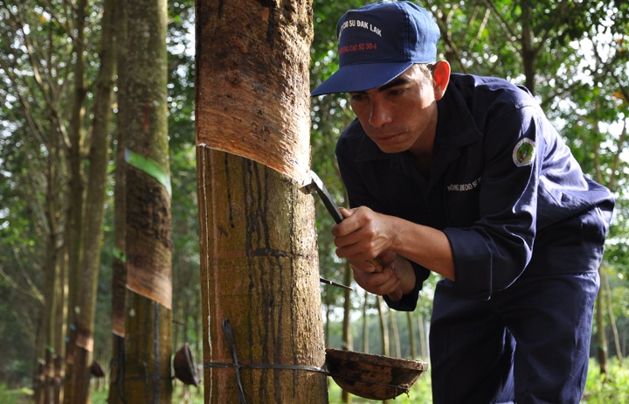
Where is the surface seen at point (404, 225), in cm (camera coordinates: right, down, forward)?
(26, 7, 214)

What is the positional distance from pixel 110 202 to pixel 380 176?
21.8m

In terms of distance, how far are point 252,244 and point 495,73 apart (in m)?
9.48

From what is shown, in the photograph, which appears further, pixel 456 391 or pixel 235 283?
pixel 456 391

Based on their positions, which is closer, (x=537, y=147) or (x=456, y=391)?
(x=537, y=147)

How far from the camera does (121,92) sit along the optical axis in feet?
17.8

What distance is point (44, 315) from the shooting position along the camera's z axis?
1664 centimetres

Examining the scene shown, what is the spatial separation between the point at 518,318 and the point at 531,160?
0.62m

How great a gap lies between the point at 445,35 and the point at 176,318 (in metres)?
16.6

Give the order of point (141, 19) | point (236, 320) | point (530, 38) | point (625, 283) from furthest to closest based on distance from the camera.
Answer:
point (625, 283) > point (530, 38) > point (141, 19) > point (236, 320)

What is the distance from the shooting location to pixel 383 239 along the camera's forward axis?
2092 millimetres

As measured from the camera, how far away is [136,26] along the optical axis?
5.38 m

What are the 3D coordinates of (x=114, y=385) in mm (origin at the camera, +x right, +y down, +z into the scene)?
(-1404, 1287, 5230)

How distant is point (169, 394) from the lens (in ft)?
16.2

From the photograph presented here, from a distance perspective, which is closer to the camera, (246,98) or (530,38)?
(246,98)

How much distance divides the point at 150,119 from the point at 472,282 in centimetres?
354

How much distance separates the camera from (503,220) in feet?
7.19

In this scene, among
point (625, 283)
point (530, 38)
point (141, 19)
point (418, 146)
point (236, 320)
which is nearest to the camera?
point (236, 320)

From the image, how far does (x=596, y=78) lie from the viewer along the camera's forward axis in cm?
924

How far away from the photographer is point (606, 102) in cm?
1005

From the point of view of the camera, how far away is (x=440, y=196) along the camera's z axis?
266 centimetres

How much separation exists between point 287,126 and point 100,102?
8709 millimetres

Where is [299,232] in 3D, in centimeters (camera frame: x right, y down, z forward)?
(-4, 9, 212)
